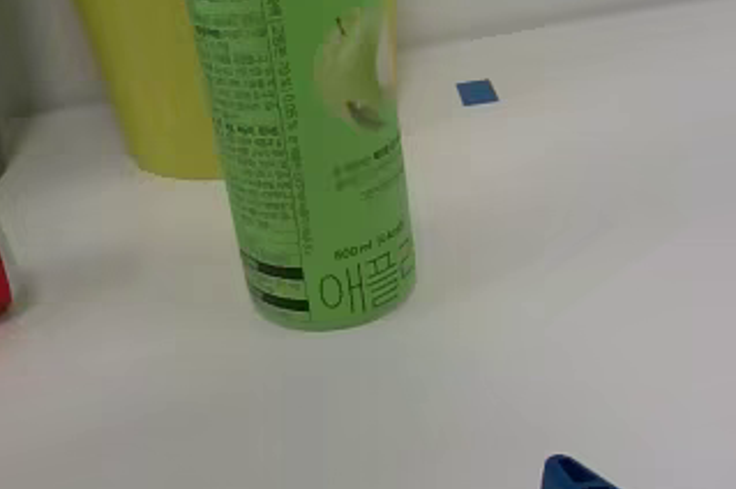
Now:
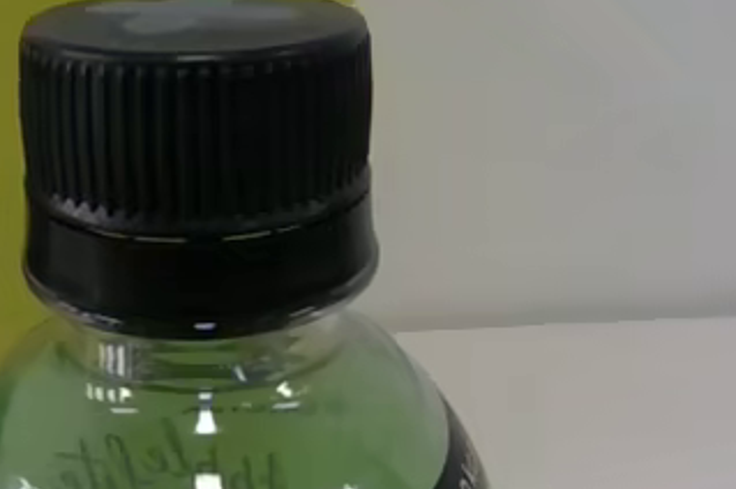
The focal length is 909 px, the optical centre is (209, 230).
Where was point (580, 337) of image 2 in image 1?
[623, 19]
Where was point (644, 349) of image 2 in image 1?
[672, 17]
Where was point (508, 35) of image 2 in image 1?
out of view
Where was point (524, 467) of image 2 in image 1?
[563, 79]
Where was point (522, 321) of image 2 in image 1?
[581, 20]
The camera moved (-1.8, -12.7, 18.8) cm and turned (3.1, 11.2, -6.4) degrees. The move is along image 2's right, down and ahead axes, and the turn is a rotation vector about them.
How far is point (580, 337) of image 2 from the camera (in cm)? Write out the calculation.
Same point in image 1: (623, 19)
Lens distortion: small
Corrected for the turn = (623, 19) rotated by (-3.1, -11.2, 6.4) degrees = (437, 117)
Parallax in y = 117 - 337 = -220 px
Pixels from centre = 117 - 230 = -113 px
Depth = (focal length * move down - pixels from centre * move ahead) / parallax = (909 * (-12.7) - (-113) * 18.8) / (-220) = (-11544.3 - (-2124.4)) / (-220) = -9419.9 / (-220) = 42.8 cm
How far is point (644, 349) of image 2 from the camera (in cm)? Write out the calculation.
Same point in image 1: (672, 17)
Lens distortion: small
Corrected for the turn = (672, 17) rotated by (-3.1, -11.2, 6.4) degrees = (479, 121)
Parallax in y = 121 - 349 = -228 px
Pixels from centre = 121 - 230 = -109 px
Depth = (focal length * move down - pixels from centre * move ahead) / parallax = (909 * (-12.7) - (-109) * 18.8) / (-228) = (-11544.3 - (-2049.2)) / (-228) = -9495.1 / (-228) = 41.6 cm
